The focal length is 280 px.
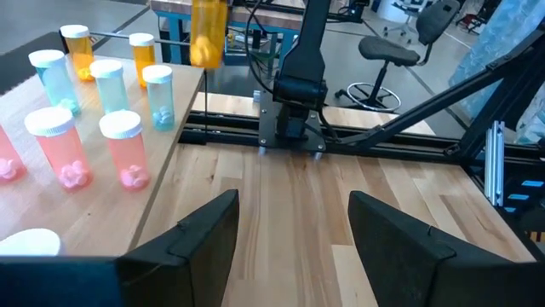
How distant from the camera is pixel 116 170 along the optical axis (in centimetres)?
23.9

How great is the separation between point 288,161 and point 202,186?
16.2cm

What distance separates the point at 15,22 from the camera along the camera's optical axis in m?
3.025

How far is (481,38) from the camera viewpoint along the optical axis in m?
2.796

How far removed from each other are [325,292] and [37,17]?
4408 millimetres

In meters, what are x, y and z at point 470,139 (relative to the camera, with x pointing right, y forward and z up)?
(0.384, 0.535, 0.032)

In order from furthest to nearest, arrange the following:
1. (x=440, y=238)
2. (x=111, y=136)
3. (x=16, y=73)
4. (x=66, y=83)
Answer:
(x=16, y=73)
(x=66, y=83)
(x=111, y=136)
(x=440, y=238)

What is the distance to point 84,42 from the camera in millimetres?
329

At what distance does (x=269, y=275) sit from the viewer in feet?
1.118

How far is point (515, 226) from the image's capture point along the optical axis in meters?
0.456

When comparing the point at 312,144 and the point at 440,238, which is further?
the point at 312,144

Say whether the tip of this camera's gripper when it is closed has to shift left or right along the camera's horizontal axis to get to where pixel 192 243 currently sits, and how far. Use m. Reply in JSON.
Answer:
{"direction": "left", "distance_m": 0.029}

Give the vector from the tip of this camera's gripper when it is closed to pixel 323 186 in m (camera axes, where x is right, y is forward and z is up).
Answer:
(0.074, 0.364, -0.033)

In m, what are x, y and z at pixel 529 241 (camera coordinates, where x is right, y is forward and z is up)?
(0.405, 0.435, -0.137)

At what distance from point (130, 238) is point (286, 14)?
1450 millimetres

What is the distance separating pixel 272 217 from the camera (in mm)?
408

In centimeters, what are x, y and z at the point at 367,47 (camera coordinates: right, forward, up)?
(71.2, 209.9, 82.7)

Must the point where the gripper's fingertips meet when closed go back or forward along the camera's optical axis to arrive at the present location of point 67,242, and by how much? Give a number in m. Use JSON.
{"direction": "forward", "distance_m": 0.076}

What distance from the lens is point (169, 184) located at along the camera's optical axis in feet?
1.417

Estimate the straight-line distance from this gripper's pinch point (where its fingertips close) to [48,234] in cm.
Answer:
11.5

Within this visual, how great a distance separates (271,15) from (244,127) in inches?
39.82

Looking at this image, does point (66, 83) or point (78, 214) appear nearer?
point (78, 214)

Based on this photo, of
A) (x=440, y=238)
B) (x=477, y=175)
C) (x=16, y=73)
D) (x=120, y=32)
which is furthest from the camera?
(x=120, y=32)

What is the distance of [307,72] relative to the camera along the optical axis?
45.2cm

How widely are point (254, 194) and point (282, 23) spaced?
1.177m

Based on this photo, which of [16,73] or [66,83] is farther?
[16,73]

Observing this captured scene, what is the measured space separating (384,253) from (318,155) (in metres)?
0.446
